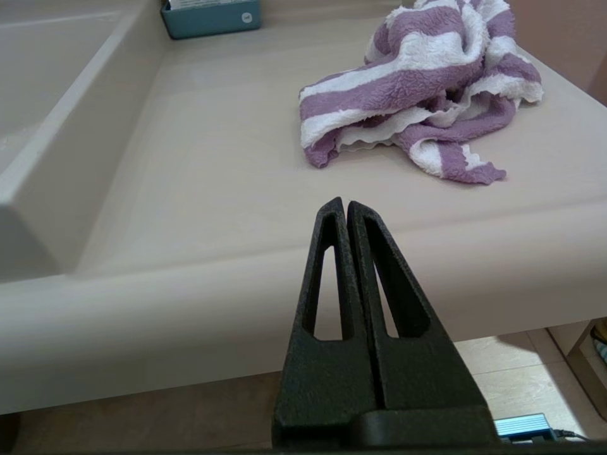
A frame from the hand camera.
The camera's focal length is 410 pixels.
The towel at (418, 88) appears at a camera distance of 10.3 inches.
Of the pair pixel (111, 24) and pixel (57, 247), the one farther out is pixel (111, 24).
Of pixel (488, 86) and pixel (203, 297), the one farther from the camera is pixel (488, 86).
